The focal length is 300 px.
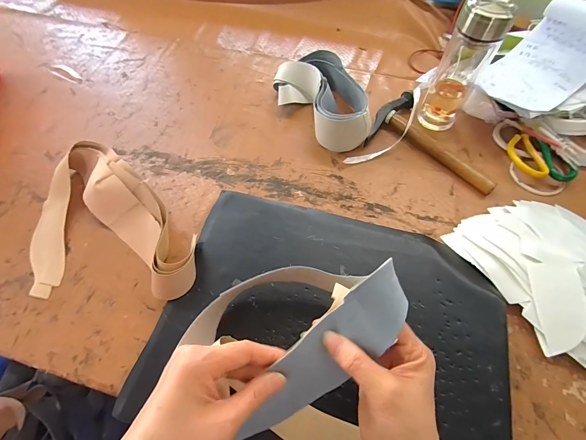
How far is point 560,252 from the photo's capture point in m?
0.398

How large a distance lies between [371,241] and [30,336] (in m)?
0.464

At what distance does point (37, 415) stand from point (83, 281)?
0.664 metres

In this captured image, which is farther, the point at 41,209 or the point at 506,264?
the point at 41,209

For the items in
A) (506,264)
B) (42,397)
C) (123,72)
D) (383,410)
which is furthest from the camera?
(42,397)

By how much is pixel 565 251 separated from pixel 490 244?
87mm

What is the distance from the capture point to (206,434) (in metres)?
0.201

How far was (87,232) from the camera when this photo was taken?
1.469 feet

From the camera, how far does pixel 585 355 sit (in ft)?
1.161

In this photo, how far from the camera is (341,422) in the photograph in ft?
1.031

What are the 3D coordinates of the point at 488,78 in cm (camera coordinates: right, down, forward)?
(34.5, -25.0, 52.6)

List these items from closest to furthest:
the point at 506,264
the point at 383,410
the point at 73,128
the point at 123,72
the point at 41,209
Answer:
the point at 383,410, the point at 506,264, the point at 41,209, the point at 73,128, the point at 123,72

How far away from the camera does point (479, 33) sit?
425mm

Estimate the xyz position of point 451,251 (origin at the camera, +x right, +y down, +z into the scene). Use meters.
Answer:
(0.232, 0.046, 0.436)

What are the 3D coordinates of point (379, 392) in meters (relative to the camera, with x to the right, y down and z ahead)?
(0.064, 0.129, 0.222)

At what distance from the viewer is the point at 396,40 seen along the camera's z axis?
0.740 m

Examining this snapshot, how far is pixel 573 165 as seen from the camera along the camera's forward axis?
0.489 meters

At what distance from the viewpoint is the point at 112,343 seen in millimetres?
376

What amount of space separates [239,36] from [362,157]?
0.477 metres

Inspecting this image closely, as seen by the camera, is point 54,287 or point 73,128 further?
point 73,128

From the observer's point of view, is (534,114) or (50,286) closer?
(50,286)

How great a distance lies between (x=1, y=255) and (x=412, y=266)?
0.580 meters

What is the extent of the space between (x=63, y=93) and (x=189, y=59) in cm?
26.5
